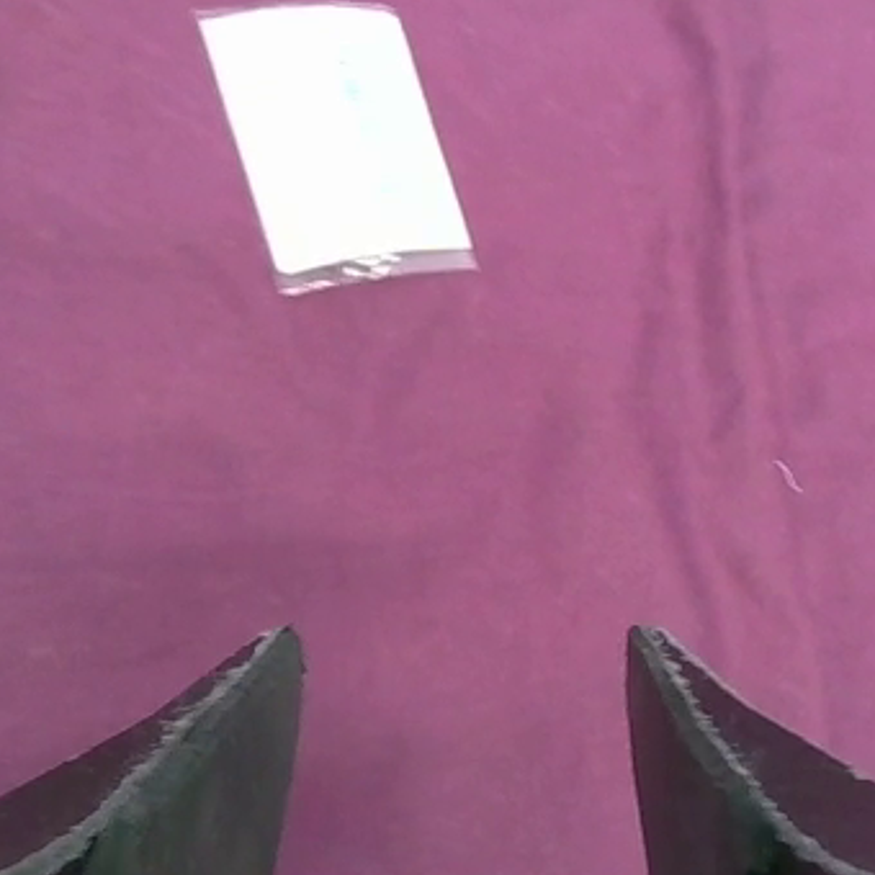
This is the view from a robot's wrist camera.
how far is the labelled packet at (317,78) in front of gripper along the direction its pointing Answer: The along-axis distance from the fingertips to the labelled packet at (317,78) works out to 0.152m.
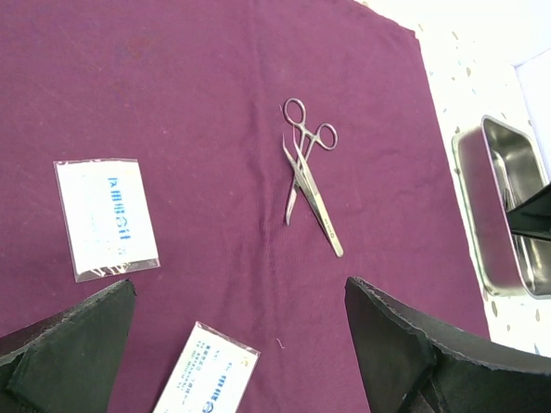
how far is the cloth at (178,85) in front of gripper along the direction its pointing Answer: The along-axis distance from the fingertips to the cloth at (178,85) works out to 0.176m.
